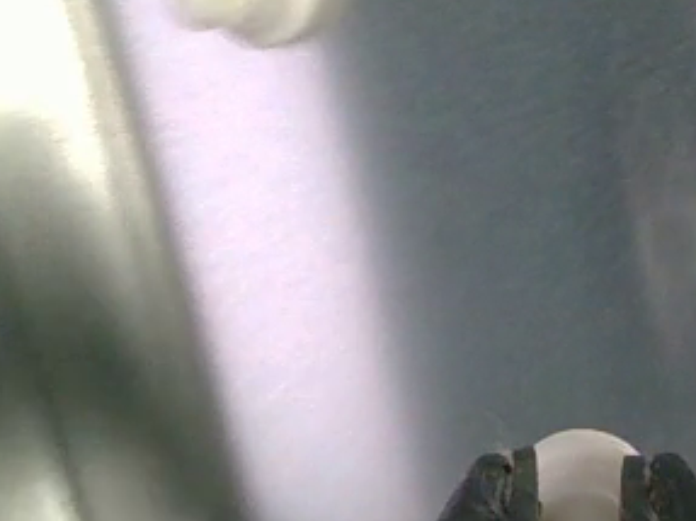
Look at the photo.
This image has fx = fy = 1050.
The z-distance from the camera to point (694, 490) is 3in.
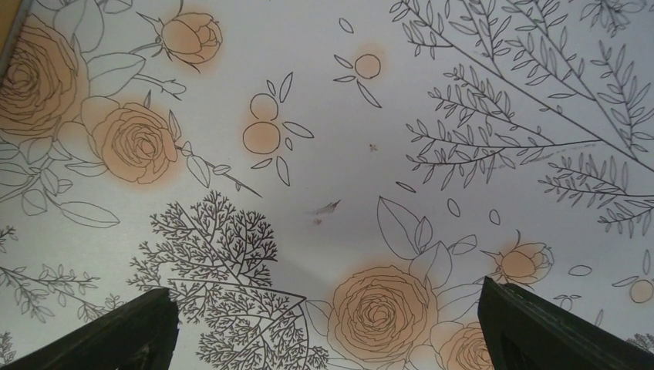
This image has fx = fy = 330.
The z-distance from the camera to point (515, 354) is 3in.
